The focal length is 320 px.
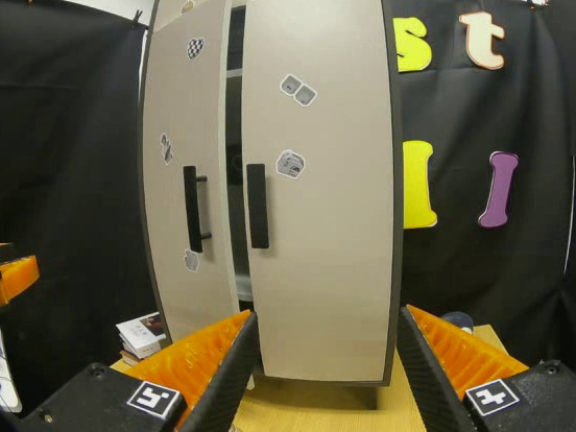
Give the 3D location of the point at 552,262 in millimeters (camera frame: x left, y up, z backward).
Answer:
(-968, -210, -833)

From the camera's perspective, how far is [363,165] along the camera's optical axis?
16.80 inches

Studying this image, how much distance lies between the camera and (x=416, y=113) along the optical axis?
894 mm

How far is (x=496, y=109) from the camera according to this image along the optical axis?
0.822 m

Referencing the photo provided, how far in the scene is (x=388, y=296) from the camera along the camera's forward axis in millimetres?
457

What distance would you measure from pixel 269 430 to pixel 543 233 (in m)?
1.099

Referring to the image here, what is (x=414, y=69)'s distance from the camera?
868 millimetres

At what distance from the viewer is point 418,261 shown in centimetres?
97.4

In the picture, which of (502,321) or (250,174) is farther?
(502,321)

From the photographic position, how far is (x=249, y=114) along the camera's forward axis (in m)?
0.447

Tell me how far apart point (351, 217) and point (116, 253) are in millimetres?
1076

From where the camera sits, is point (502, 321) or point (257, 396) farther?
point (502, 321)

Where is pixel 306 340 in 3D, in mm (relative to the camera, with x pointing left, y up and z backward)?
(-26, -242, -500)

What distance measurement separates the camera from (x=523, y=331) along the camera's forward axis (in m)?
0.903

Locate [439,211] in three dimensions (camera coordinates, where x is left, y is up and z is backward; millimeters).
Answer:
(-484, 15, -933)

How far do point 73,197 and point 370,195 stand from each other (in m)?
1.096

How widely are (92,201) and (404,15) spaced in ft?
4.628

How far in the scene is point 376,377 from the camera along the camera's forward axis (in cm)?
48.7

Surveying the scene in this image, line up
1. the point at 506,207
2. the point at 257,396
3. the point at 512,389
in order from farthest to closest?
the point at 506,207, the point at 257,396, the point at 512,389

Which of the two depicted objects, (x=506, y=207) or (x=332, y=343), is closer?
(x=332, y=343)

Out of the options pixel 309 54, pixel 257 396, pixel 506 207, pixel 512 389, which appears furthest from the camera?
pixel 506 207

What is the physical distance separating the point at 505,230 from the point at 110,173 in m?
1.503

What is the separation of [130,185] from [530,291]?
166.5 centimetres
